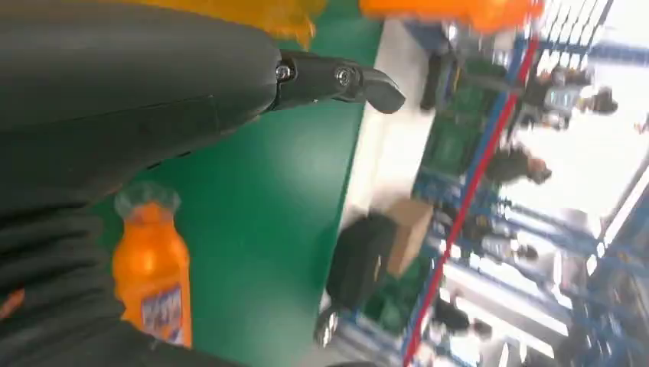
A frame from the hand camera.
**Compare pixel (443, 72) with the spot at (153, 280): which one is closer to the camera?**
the spot at (153, 280)

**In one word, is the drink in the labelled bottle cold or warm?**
Unknown

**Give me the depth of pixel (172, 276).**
0.408 m

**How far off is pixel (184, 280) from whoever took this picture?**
0.430 m

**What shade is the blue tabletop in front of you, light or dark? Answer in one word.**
Green

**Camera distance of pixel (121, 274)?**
0.381 m

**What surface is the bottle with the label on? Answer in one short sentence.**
It is on the green tabletop.

